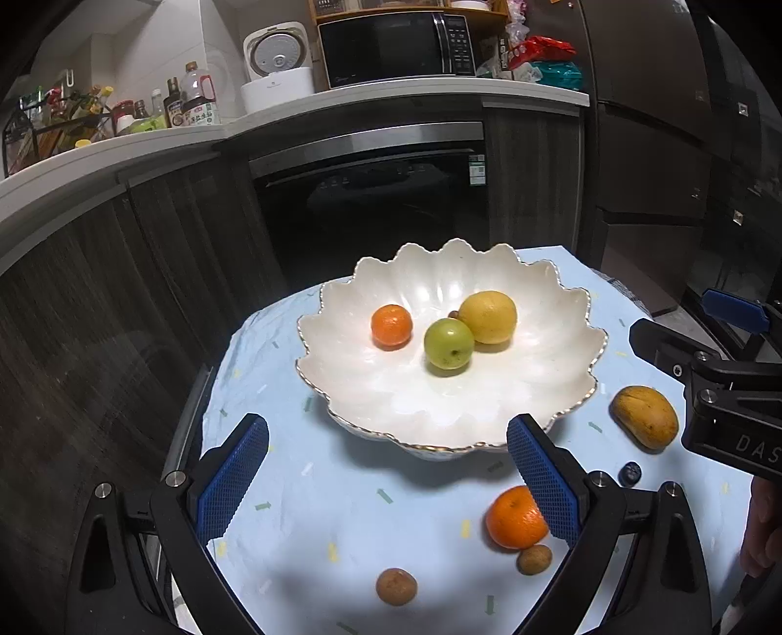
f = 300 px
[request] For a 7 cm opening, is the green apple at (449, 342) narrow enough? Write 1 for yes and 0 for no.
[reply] 1
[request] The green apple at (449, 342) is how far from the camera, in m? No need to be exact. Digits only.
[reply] 0.27
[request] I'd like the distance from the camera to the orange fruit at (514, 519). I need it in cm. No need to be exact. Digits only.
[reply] 15
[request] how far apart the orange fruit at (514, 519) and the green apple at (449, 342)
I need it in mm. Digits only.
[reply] 162
